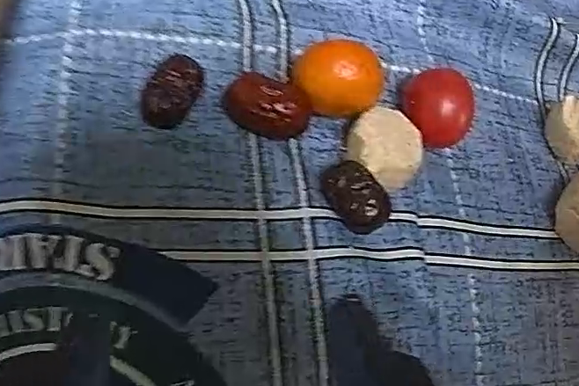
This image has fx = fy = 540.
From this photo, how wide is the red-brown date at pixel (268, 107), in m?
0.020 meters

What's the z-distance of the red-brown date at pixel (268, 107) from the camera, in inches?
7.2 inches

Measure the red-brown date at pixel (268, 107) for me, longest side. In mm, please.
31 millimeters

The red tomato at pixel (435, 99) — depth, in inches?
7.6 inches

